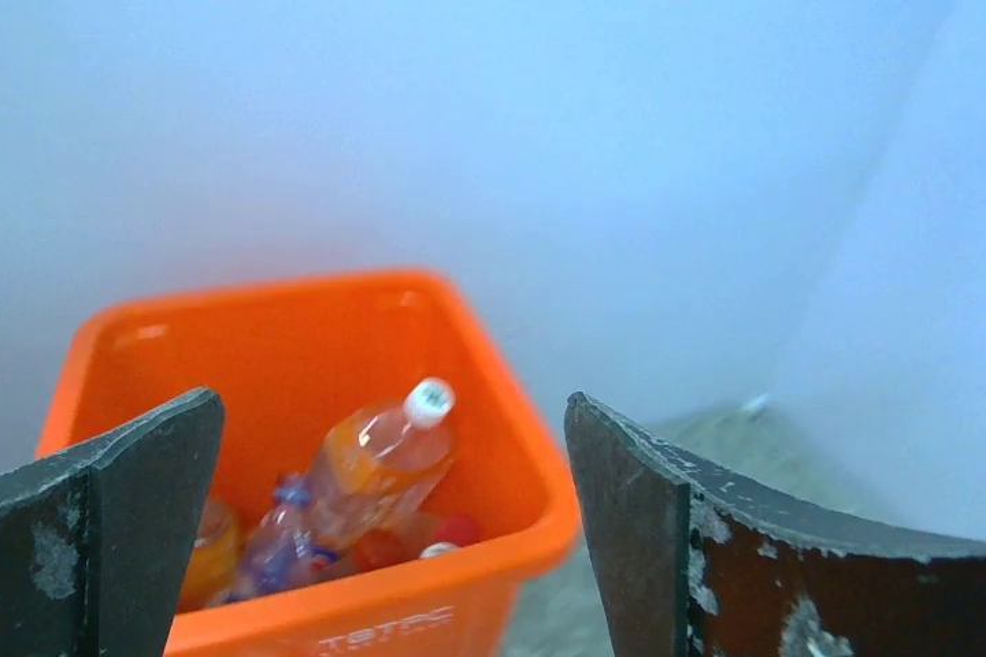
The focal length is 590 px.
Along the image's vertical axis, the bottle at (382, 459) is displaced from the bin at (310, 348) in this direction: down.
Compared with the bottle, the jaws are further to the right in the image.
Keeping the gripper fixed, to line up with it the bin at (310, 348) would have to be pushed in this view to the right.
